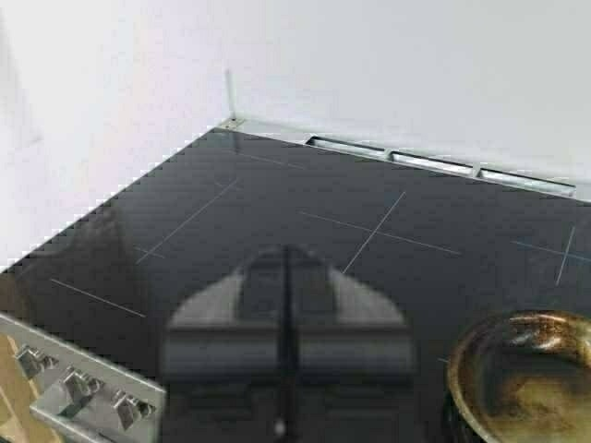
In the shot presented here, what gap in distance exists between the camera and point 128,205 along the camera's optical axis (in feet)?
3.008

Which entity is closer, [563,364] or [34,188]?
[563,364]

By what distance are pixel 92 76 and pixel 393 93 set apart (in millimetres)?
464

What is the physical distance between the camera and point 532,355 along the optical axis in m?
0.642

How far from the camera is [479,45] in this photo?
33.65 inches

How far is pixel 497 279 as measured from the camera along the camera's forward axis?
2.406 feet

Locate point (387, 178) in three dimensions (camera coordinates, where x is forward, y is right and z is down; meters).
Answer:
(0.938, 0.139, -0.095)

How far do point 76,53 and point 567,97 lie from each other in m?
0.697

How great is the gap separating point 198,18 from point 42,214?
0.428m

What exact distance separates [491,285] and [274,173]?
0.395m

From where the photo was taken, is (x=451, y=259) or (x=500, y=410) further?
(x=451, y=259)

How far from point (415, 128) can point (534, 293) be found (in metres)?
0.369

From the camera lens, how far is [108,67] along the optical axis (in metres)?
0.960

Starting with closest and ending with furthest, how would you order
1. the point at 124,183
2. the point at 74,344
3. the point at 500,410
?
the point at 500,410 < the point at 74,344 < the point at 124,183

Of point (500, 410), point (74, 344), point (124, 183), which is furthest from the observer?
point (124, 183)

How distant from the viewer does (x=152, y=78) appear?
105.2cm

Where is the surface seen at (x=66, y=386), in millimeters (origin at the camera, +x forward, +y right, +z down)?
(724, -271, 172)

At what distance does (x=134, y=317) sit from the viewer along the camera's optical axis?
2.326 ft

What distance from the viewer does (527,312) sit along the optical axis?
651 millimetres

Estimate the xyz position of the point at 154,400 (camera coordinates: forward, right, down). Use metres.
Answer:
(0.629, -0.145, 0.164)

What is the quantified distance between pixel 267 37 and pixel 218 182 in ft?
0.856

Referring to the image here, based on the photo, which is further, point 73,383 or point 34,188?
point 34,188

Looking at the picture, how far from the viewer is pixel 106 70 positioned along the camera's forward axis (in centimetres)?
95.7
